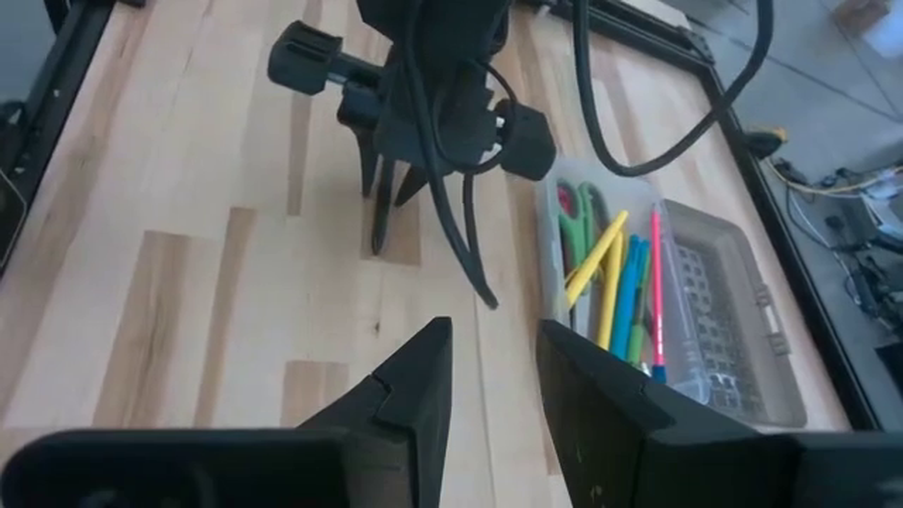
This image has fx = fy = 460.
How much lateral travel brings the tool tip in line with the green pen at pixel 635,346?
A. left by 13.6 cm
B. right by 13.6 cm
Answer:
B.
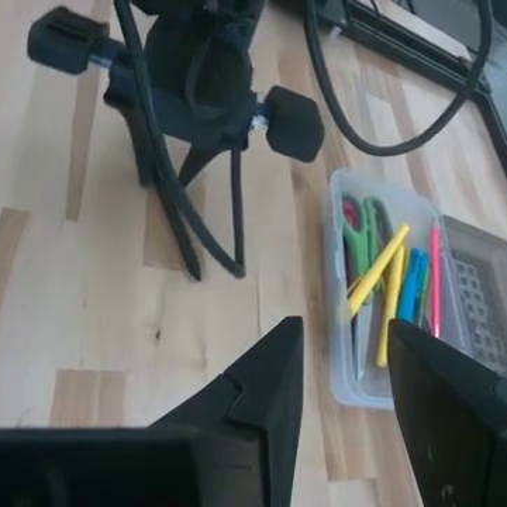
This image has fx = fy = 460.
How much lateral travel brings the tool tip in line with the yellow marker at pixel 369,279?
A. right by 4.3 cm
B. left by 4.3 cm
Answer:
A.
